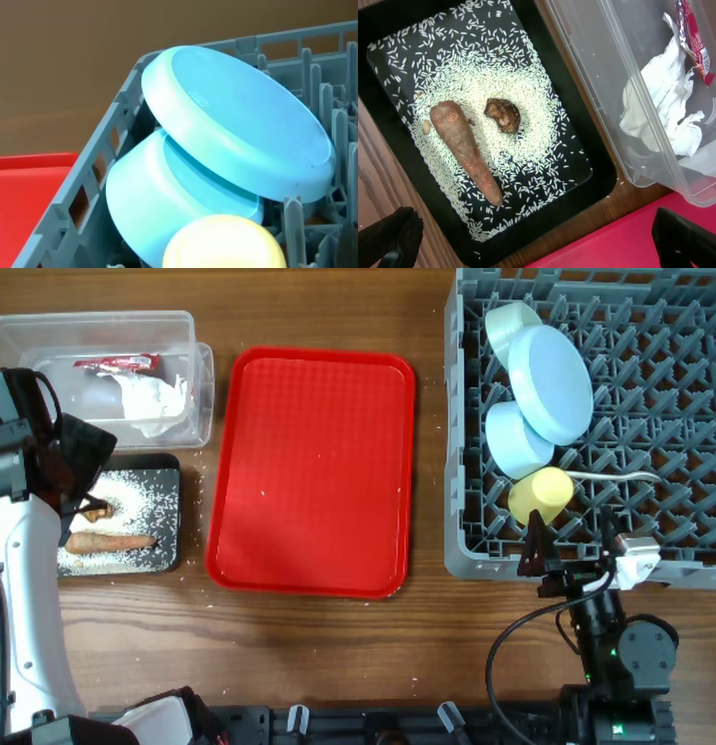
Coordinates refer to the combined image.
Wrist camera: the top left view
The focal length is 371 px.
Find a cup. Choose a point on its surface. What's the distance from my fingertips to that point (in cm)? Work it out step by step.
Where the fingertips would meet: at (159, 240), depth ~ 9.5 cm
Cup: at (227, 259), depth ~ 17.0 cm
Forward = object depth - fingertip depth = 17.0 - 9.5 = 7.5 cm
Right of the fingertips ~ 3.1 cm
Down from the fingertips ~ 3.7 cm
Straight-line distance = sqrt(forward**2 + right**2 + down**2) = sqrt(7.5**2 + 3.1**2 + 3.7**2) = 8.9 cm
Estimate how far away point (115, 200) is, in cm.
25.2
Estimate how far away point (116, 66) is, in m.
0.635
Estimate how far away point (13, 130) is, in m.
0.647
